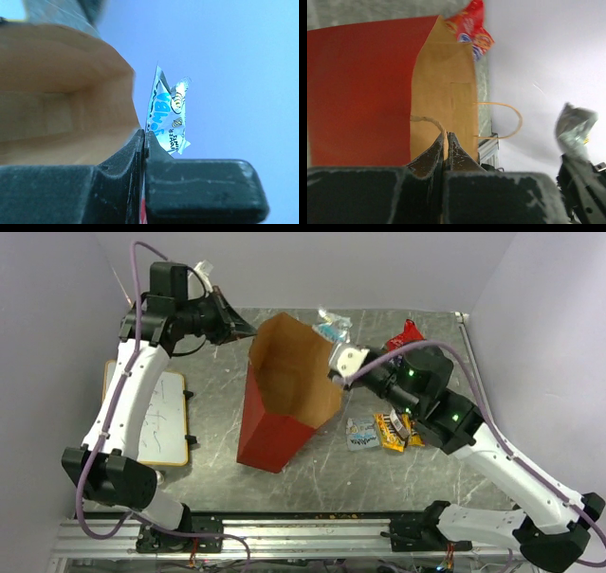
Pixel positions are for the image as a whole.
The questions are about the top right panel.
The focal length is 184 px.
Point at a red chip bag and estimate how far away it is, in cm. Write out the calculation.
Pixel: (470, 25)
Edges: (461, 9), (490, 48)
Apparent size = √((490 − 461)² + (48 − 9)²) = 49 px
Real size ≈ 15.2 cm
Depth = focal length × real size ÷ apparent size = 184 × 15.2 ÷ 49 = 57.1 cm
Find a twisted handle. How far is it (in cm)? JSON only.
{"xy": [520, 121], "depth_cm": 85.9}
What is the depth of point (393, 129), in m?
0.11
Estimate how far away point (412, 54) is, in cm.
11.3
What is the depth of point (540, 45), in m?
0.72
